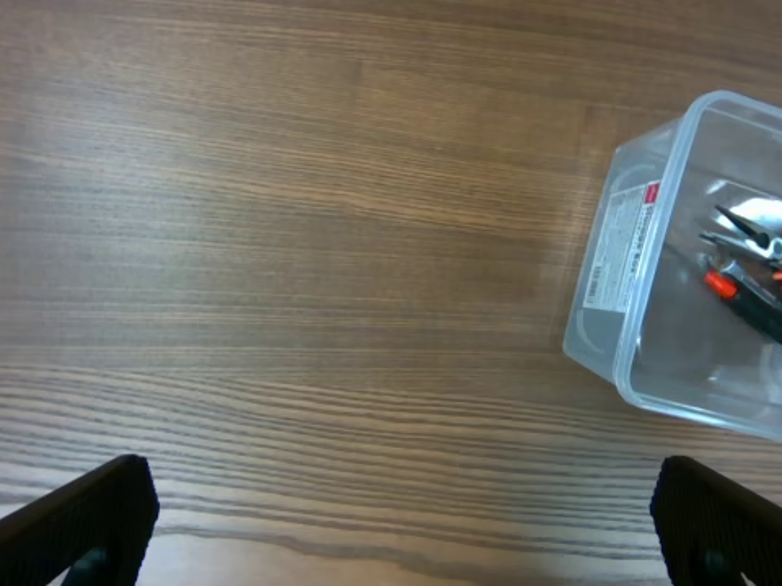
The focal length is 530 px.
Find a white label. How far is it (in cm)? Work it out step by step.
Pixel: (629, 205)
Endpoints: (604, 309), (635, 188)
Span in pixels = √((635 − 604)² + (309 − 188)²) = 125 px
Physical span ≈ 7.8 cm
Distance = focal length × physical span ÷ span in pixels = 530 × 7.8 ÷ 125 = 33.1 cm
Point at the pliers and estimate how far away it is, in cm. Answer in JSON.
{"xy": [777, 249], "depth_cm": 39.4}
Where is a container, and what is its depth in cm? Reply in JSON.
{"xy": [745, 157], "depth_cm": 37.2}
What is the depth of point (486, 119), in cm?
37.0
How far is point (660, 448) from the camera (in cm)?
41.5
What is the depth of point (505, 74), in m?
0.369
